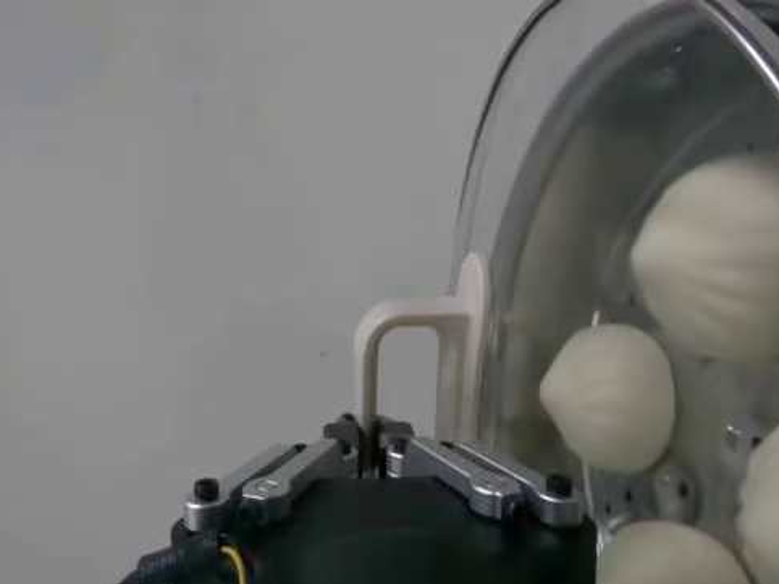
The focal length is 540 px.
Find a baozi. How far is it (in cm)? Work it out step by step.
Position in the image: (608, 385)
Edge pixels: (576, 453), (652, 339)
Size in pixels = sqrt((652 - 576)**2 + (453 - 339)**2) = 137 px
Actual size ~ 7.3 cm
Depth = focal length * actual size / size in pixels = 540 * 7.3 / 137 = 28.8 cm
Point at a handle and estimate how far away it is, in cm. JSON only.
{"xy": [453, 314], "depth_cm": 23.5}
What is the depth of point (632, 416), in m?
0.266
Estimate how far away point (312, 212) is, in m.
0.501
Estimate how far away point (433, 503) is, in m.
0.158
